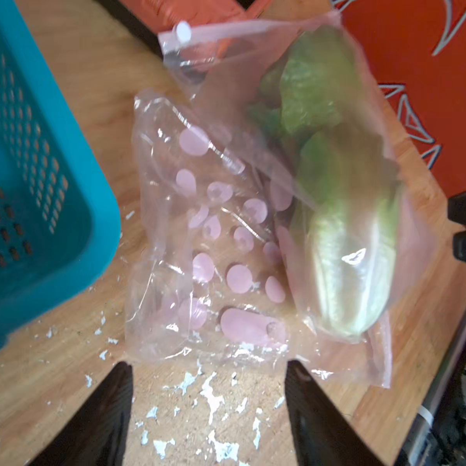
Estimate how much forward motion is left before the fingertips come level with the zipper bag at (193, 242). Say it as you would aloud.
sixteen centimetres
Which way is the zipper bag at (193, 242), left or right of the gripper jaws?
left
